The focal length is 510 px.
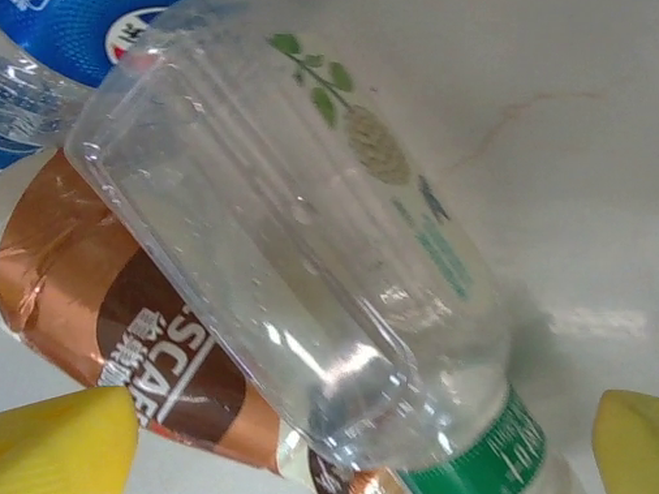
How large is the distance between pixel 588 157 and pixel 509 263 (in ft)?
0.12

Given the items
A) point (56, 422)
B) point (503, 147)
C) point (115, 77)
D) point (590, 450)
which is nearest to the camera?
point (56, 422)

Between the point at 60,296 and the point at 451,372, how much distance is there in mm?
101

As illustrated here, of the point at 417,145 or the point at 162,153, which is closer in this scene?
the point at 162,153

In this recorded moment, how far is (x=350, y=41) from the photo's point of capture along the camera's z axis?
0.14 meters

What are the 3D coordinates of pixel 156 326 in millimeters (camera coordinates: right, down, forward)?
(-45, 21, 137)

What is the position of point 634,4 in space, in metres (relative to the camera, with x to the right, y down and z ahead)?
(0.070, -0.055, 0.110)

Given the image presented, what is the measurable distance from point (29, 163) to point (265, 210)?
0.08 metres

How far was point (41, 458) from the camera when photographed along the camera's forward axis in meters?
0.07

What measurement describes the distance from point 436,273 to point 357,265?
0.02m

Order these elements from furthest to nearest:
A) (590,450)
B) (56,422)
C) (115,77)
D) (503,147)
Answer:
1. (590,450)
2. (503,147)
3. (115,77)
4. (56,422)

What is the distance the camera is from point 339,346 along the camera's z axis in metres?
0.11

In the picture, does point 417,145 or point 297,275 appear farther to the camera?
point 417,145

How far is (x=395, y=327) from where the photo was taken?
4.26 inches

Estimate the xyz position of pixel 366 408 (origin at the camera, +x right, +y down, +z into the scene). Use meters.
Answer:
(0.008, 0.036, 0.115)

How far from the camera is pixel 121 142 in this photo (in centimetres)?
11.2

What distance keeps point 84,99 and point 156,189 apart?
3.7cm

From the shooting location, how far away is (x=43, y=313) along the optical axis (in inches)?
5.48

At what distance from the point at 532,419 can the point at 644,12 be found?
10.1cm

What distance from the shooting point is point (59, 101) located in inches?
5.02

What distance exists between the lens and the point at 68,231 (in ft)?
0.45

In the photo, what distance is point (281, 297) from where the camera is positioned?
4.31 inches

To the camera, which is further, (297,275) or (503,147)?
(503,147)
